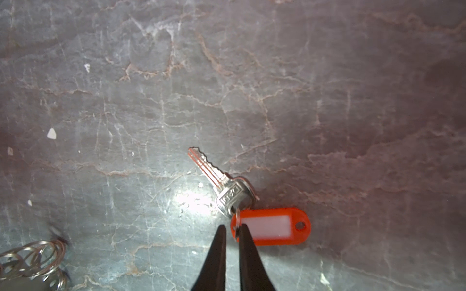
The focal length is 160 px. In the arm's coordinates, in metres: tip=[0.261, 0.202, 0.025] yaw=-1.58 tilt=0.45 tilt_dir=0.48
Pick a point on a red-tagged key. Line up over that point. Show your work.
Red-tagged key: pixel (230, 195)
Spot straight below the gripper: (232, 221)
Gap right in the picture: about -0.001 m
Gap up in the picture: about 0.016 m
Picture right, in the arm's axes = (cos(yaw), sin(yaw)) = (cos(-1.58), sin(-1.58)) = (-0.009, -1.000)
Picture up, in the arm's axes = (-sin(yaw), cos(yaw)) = (1.000, -0.009)
Move = gap right * picture right + gap up * picture up = -0.001 * (-0.009, -1.000) + 0.016 * (1.000, -0.009) = (0.016, 0.001) m
New position = tip + move = (0.261, 0.202) + (0.016, 0.001) = (0.277, 0.203) m
Distance to move = sqrt(0.016^2 + 0.001^2) = 0.016 m
Already lined up (within 0.02 m)? 0.016 < 0.02, so yes
